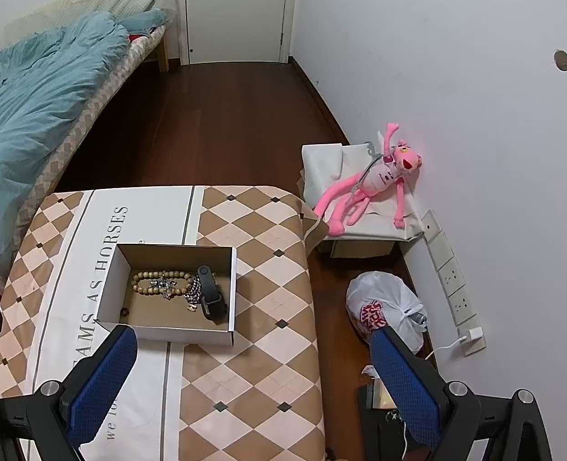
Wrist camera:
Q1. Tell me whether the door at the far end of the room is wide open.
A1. No, the door at the far end appears closed.

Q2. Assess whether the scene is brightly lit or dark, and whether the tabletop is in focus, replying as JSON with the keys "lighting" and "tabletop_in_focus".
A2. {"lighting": "bright", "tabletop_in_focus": true}

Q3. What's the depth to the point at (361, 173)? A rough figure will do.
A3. About 95cm from the camera.

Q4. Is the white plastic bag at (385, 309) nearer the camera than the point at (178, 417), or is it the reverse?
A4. Going with the point at (178, 417).

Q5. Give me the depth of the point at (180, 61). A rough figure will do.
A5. 202cm, roughly.

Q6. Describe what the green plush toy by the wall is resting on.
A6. The plush toy by the wall is pink, not green, and it is resting on a pale, whitish covering.

